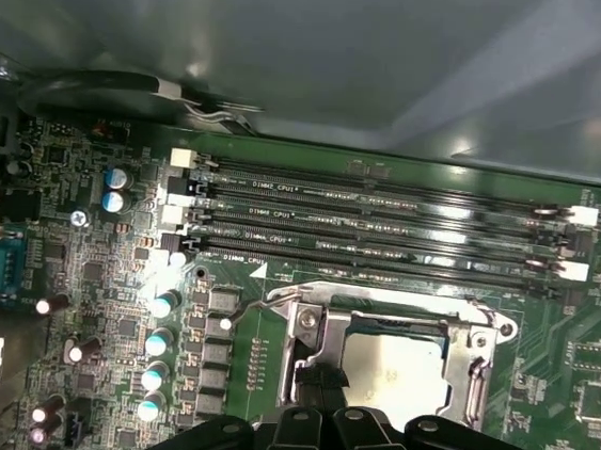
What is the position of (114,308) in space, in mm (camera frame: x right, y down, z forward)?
(-76, 34, 171)

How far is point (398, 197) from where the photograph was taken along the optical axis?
17.0 centimetres

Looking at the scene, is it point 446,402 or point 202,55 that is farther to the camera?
point 446,402

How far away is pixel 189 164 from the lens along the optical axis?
5.91 inches

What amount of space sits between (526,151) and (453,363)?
3.40 inches

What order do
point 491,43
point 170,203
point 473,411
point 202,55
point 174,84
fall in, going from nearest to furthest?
point 491,43 → point 202,55 → point 174,84 → point 170,203 → point 473,411

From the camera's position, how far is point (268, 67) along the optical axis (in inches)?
3.86

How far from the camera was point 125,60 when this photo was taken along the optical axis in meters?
0.104

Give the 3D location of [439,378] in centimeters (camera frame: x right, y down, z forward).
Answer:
(5.6, 6.1, 17.0)

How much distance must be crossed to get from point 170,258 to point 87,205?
4.2cm

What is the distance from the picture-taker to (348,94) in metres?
0.110

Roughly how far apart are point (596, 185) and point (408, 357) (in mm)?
106

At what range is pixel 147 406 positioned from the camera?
165 millimetres

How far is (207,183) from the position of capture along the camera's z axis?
0.160 m

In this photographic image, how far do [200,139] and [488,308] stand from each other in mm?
136

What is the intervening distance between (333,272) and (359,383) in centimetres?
4.5

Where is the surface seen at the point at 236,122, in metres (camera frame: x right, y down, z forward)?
(-0.025, -0.039, 0.161)

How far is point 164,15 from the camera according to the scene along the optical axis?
7.7 centimetres

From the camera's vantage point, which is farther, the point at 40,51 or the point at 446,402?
the point at 446,402

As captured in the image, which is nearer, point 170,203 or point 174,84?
point 174,84

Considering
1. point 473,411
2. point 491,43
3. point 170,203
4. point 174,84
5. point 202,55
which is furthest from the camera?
point 473,411

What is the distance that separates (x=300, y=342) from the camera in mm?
171

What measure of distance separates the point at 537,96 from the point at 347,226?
0.308 ft
